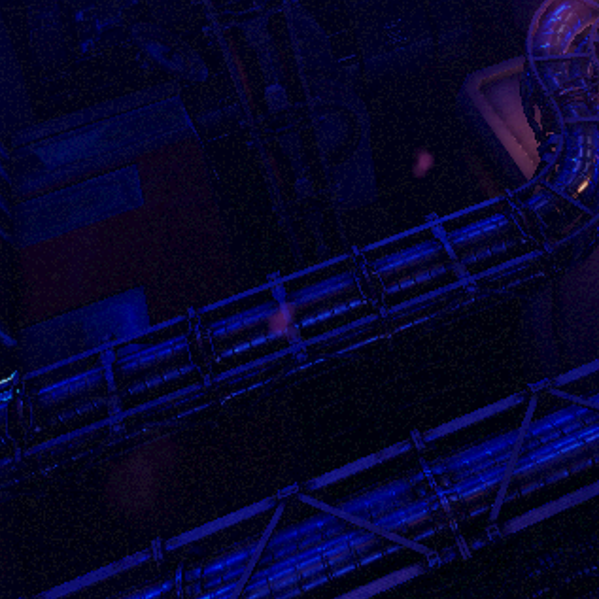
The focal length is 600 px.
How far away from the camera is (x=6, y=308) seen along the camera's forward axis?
30854mm

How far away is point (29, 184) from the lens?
36.5 meters

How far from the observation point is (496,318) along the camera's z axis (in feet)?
124

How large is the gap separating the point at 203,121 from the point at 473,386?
124 ft

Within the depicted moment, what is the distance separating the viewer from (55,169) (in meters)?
37.0

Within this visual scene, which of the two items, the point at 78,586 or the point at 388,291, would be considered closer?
the point at 78,586

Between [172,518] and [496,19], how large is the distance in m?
48.7

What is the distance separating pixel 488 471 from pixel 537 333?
12687mm

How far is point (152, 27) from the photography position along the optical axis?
41.0m

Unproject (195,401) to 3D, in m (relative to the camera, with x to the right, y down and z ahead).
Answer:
(-2.77, 2.72, 17.64)

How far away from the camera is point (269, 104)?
2060cm

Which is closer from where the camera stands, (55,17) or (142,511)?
(142,511)

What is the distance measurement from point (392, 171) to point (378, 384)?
25.7 metres

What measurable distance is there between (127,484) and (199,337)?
38.6 feet

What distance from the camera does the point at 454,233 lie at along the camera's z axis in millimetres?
17711

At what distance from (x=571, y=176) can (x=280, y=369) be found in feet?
34.8

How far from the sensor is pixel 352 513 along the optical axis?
12.1m

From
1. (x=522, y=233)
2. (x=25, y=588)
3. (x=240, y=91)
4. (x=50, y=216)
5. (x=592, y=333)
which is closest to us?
(x=522, y=233)

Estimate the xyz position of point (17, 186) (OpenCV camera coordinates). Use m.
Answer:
(-16.14, -6.81, 36.58)

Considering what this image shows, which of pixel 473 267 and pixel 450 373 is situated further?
pixel 450 373

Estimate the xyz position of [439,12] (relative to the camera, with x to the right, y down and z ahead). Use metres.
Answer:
(14.08, -28.83, 56.54)

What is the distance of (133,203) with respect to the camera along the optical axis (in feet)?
113

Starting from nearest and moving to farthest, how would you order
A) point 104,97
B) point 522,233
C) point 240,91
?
point 522,233
point 240,91
point 104,97
